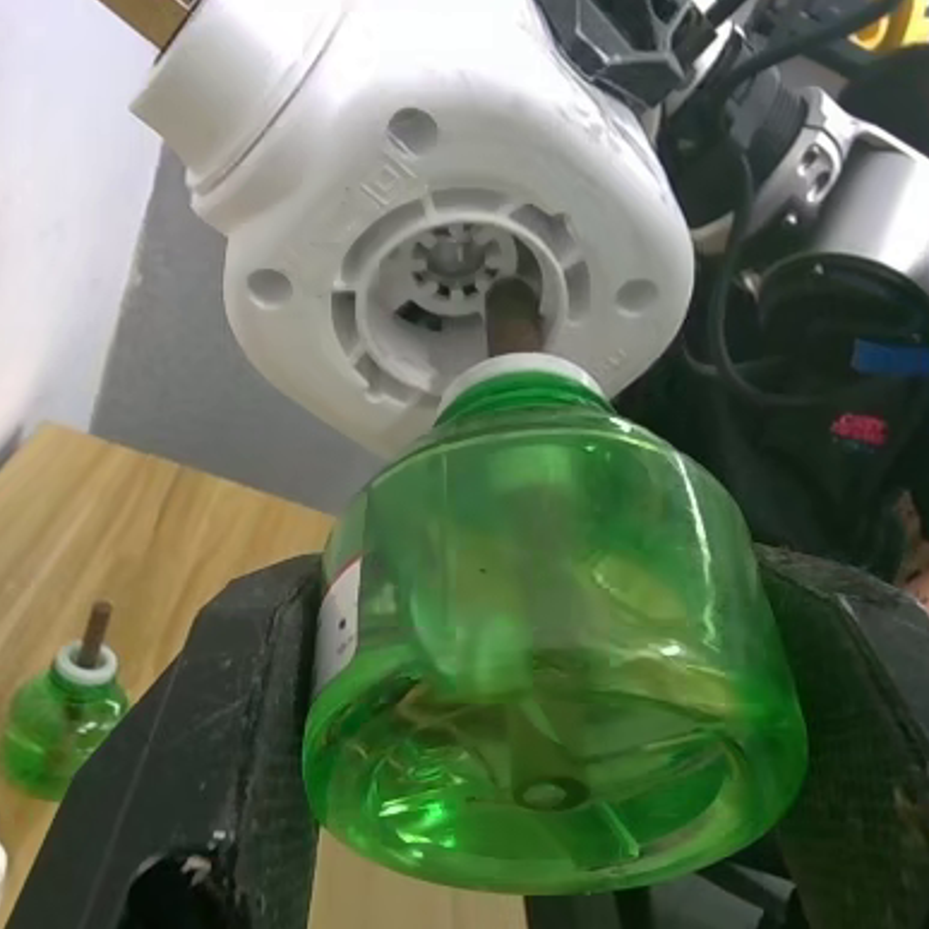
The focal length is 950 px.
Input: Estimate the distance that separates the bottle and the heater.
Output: They're about 63 millimetres apart.
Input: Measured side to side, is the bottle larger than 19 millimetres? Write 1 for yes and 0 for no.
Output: 1
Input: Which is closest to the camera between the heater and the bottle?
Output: Looks like the bottle.
